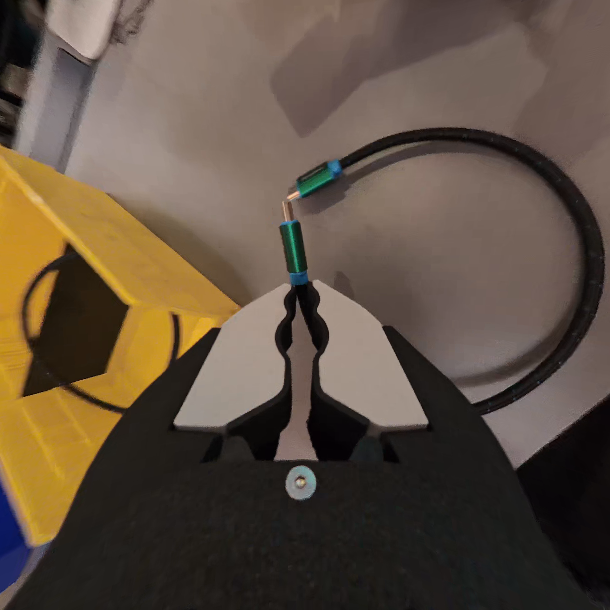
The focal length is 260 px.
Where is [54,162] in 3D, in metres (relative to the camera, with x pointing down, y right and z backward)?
(-0.208, -0.367, -0.374)

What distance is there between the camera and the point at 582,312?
131mm

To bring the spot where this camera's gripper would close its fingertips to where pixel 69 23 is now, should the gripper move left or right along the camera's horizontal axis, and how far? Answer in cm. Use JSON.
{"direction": "left", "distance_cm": 31.6}

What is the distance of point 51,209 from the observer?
0.572 feet

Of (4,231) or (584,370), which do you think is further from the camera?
(4,231)

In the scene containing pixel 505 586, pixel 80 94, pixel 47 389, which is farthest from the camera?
pixel 80 94

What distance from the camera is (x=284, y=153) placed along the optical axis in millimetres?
210

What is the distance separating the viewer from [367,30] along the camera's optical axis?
18.0cm

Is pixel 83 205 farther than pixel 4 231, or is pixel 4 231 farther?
pixel 4 231

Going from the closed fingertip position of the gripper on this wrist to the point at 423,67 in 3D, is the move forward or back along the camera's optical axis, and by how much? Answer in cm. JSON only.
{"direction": "forward", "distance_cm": 2.2}

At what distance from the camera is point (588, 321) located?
13.0 centimetres

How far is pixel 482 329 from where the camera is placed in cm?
15.4

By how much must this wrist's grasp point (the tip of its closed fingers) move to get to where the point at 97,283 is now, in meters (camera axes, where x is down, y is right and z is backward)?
(-0.011, -0.202, -0.107)

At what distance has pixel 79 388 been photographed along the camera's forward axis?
286mm

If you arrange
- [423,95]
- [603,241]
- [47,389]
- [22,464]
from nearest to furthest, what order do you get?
[603,241]
[423,95]
[22,464]
[47,389]

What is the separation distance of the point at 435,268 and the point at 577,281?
68 mm

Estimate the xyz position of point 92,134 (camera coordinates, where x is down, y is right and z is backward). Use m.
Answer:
(-0.220, -0.274, -0.330)

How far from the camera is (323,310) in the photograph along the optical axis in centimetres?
10.4

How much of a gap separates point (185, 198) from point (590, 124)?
298mm

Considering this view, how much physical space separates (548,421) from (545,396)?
0.014 meters

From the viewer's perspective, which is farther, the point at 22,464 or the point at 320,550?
the point at 22,464

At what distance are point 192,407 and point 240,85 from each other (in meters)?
0.276

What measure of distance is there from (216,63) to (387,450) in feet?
1.093

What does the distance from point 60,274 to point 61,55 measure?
37.9 cm

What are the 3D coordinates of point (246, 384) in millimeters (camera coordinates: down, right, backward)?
(23, -17, -73)

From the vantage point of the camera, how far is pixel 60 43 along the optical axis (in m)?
0.362

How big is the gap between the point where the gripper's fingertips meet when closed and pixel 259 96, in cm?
18.9
